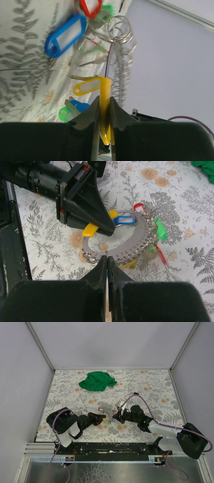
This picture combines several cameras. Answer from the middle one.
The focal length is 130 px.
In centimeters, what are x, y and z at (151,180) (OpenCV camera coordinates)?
(10.5, -15.3, 31.6)

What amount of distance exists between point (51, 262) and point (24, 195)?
205 millimetres

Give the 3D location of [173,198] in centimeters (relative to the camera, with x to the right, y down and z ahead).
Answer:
(14.5, -10.0, 29.1)

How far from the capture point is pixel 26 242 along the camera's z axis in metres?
0.286

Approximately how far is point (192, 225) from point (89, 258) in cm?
22.1

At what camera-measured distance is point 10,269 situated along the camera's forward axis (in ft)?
0.873

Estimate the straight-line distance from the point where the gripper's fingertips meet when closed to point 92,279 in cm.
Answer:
6.8

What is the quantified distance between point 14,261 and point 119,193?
0.904ft

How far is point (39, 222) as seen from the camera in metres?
0.302

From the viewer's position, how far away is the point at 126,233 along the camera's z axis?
271 millimetres

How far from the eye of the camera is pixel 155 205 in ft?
0.945

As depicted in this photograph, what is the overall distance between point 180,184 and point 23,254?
15.17 inches

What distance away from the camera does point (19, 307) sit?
0.100 ft

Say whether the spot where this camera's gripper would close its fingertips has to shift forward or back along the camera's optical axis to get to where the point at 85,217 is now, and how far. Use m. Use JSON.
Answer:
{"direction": "forward", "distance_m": 0.045}

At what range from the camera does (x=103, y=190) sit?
318 millimetres

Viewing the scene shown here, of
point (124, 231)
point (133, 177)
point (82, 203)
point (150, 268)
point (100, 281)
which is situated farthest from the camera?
point (133, 177)

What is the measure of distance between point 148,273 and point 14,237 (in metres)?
0.300

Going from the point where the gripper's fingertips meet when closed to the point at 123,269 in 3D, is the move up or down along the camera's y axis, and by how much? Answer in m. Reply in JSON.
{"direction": "down", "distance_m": 0.032}

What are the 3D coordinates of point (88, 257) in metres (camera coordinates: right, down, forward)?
(-0.027, 0.020, 0.179)

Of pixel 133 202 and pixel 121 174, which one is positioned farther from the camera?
pixel 121 174

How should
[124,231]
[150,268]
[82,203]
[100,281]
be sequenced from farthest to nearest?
1. [124,231]
2. [150,268]
3. [82,203]
4. [100,281]

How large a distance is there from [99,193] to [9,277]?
266mm

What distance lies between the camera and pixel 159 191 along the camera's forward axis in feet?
0.986

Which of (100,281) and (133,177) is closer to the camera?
(100,281)

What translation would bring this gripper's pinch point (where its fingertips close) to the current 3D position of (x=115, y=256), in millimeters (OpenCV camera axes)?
(10, -1, 22)

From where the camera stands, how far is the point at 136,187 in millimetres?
311
